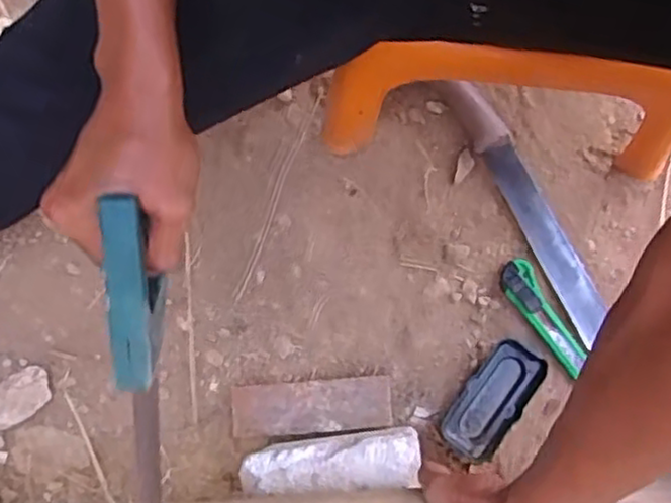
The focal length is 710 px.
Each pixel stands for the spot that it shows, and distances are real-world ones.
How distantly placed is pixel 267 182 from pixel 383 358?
0.661 ft

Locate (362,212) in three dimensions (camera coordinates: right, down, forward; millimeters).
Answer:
(26, -38, 683)

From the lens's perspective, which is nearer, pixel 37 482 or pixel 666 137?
pixel 666 137

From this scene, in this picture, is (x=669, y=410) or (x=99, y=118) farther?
(x=99, y=118)

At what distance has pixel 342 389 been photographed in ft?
2.078

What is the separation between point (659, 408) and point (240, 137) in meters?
0.492

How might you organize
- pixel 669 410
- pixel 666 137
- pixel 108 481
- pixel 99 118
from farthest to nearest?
pixel 108 481 > pixel 666 137 > pixel 99 118 > pixel 669 410

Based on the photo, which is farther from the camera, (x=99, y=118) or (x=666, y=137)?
(x=666, y=137)

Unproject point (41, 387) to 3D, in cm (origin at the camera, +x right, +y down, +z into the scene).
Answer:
(-25.8, 11.9, 64.6)

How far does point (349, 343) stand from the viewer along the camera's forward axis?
0.670 meters

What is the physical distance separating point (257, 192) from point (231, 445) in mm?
236

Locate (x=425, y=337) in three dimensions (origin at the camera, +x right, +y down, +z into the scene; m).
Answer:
(0.084, 0.080, 0.660)

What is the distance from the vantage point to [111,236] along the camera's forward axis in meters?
0.371

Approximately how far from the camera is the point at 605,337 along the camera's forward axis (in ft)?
1.085

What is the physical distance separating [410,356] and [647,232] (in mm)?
258

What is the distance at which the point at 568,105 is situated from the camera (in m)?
0.686

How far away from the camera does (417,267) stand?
67.3cm

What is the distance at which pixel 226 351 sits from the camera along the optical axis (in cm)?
67.6

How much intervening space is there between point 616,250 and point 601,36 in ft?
1.239

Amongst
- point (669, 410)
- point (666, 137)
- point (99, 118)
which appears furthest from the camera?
point (666, 137)

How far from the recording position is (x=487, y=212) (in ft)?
2.192

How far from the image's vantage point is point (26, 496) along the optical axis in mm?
645

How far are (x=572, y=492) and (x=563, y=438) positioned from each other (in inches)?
1.15
